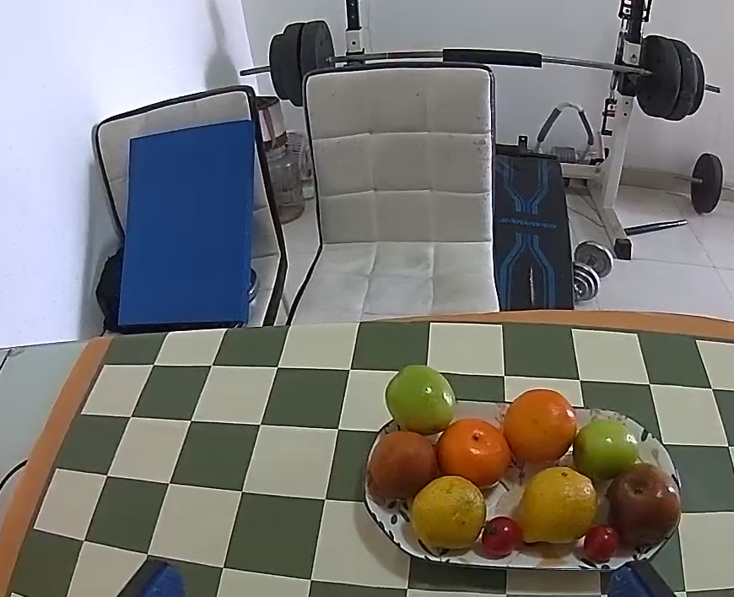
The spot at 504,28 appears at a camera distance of 186 cm.
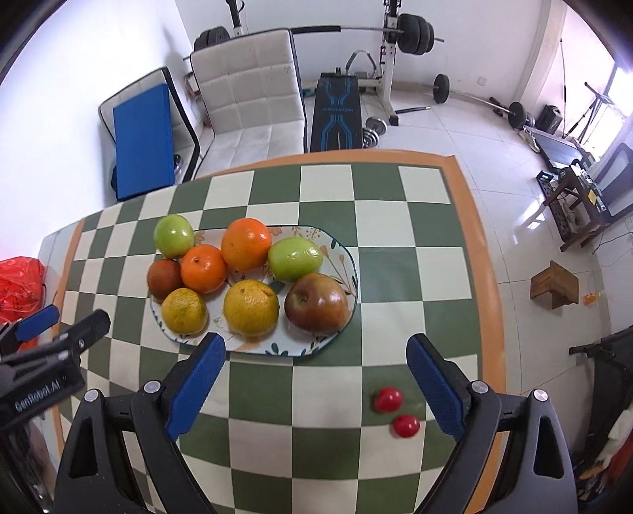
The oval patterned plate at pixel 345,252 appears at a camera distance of 28 cm.
